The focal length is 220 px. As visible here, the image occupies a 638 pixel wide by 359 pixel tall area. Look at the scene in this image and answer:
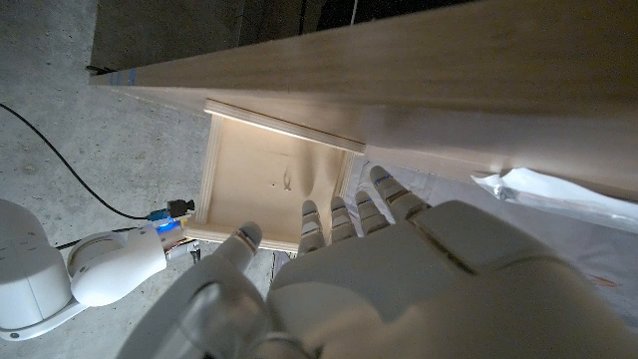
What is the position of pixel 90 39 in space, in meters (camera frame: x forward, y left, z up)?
(0.668, 0.674, 0.404)

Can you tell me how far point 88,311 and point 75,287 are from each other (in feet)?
2.67

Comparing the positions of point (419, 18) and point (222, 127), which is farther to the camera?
point (222, 127)

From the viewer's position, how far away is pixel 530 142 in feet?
0.23

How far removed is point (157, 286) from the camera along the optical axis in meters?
0.97

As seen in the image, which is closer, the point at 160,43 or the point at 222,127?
the point at 222,127

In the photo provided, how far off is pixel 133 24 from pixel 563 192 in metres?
1.03

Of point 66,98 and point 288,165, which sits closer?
point 288,165

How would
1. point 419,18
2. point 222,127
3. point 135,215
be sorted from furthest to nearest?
point 135,215 → point 222,127 → point 419,18

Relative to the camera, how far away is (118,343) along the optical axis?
0.91 metres

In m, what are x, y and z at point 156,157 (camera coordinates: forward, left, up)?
(0.849, 0.605, 0.100)

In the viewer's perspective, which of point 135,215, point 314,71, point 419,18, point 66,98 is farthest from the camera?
point 135,215

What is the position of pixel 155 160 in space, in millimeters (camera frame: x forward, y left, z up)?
(849, 609, 89)

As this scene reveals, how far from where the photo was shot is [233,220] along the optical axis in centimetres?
20.8

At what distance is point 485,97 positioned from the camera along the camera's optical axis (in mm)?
51

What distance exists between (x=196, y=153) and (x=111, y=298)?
0.73 m

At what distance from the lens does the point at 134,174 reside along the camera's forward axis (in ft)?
2.67

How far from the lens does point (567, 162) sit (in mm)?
82

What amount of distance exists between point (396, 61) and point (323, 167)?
0.16 m

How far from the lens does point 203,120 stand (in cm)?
93.7

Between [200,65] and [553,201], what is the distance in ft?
0.79

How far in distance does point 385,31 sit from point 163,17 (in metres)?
0.98

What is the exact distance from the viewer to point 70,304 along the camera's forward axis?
11.52 inches
